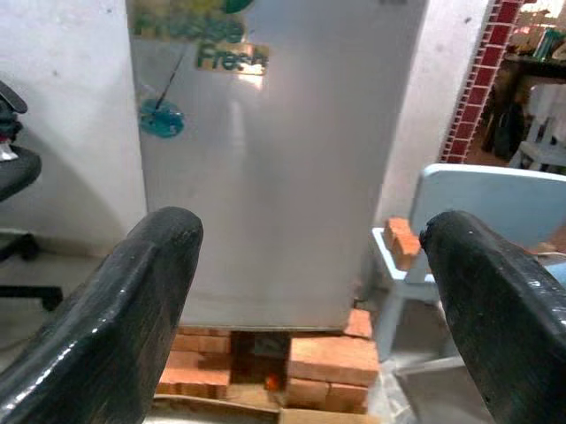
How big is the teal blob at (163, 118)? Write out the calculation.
Physical size ≈ 7.4 cm
Edge pixels: (139, 118), (183, 118)
Apparent size = 183 - 139 = 44 px
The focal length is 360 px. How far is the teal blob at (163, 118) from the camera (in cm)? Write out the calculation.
Distance = focal length × physical size / apparent size = 360 × 7.4 / 44 = 60.5 cm
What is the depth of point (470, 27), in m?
0.919
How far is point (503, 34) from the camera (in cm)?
90.5
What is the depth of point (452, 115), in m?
1.007
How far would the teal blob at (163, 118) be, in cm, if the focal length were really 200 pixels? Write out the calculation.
Distance = focal length × physical size / apparent size = 200 × 7.4 / 44 = 33.6 cm
